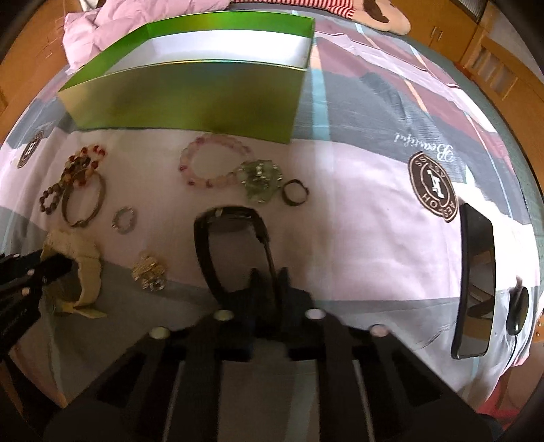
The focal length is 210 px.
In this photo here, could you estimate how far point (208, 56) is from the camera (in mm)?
231

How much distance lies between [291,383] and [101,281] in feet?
0.489

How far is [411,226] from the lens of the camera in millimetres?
148

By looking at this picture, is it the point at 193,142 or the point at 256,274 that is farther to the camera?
the point at 193,142

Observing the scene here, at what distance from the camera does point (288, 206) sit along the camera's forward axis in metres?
0.147

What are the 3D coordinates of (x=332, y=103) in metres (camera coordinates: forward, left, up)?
(0.199, -0.071, 0.131)

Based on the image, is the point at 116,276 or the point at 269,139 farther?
the point at 269,139

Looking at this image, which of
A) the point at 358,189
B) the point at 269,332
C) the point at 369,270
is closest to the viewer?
the point at 269,332

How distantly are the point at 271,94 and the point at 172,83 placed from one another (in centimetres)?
7.6

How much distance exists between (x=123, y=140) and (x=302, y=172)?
0.585 ft

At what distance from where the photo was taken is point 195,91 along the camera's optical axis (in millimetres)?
127

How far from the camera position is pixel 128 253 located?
0.125 metres

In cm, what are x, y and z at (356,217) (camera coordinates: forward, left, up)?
(14.7, -6.6, 0.3)

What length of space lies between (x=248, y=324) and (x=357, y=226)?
108 millimetres

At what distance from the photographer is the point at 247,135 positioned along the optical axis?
0.543 feet

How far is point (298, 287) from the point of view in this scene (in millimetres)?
125

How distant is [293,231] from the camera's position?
5.50 inches
